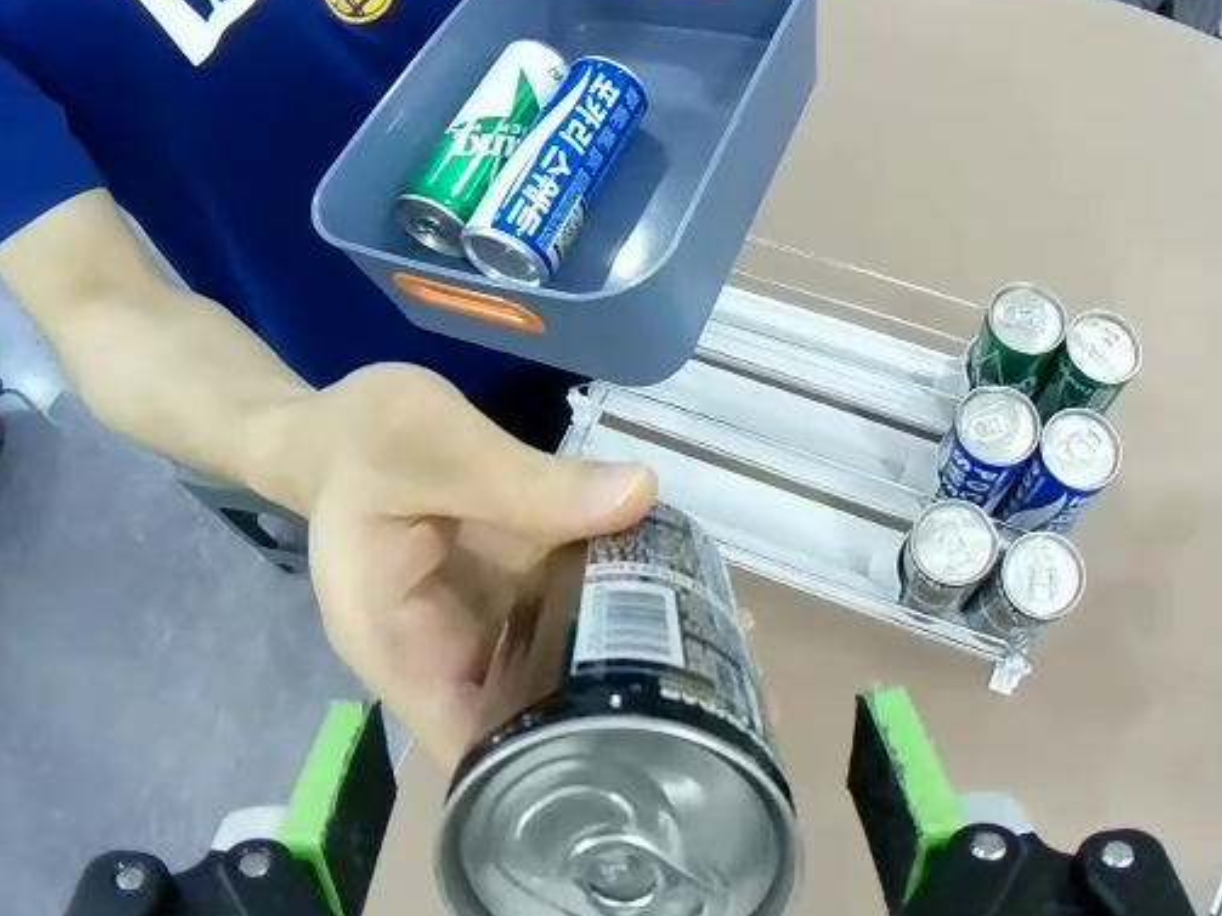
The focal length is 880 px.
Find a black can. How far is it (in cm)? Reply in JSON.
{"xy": [632, 688], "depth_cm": 11.8}
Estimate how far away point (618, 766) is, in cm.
11.0
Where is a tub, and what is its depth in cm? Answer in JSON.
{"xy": [754, 142], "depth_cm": 40.5}
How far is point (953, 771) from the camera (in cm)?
54.2
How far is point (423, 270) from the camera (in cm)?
37.5
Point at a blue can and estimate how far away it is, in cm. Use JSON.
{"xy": [552, 166], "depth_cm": 43.0}
